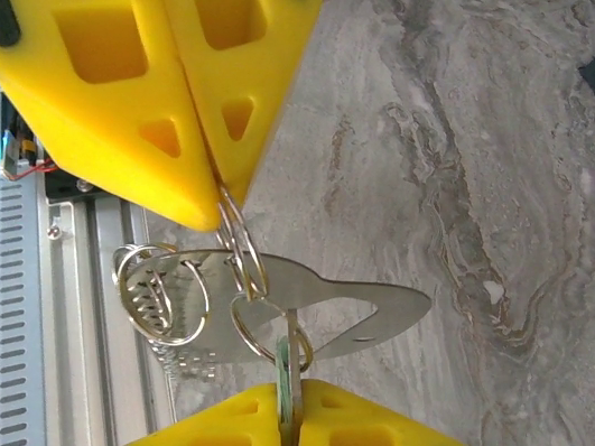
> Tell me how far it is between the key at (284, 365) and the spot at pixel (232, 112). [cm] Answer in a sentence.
The key at (284, 365) and the spot at pixel (232, 112) sit about 4.7 cm from each other.
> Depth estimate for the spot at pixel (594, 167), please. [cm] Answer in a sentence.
The spot at pixel (594, 167) appears at a camera distance of 47.8 cm.
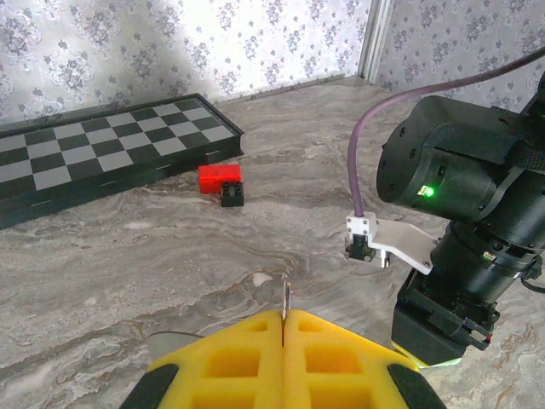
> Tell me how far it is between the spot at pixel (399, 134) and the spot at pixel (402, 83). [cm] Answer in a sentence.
The spot at pixel (399, 134) and the spot at pixel (402, 83) sit about 76.3 cm from each other.
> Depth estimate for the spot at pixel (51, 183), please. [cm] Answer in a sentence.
The spot at pixel (51, 183) appears at a camera distance of 42.1 cm.
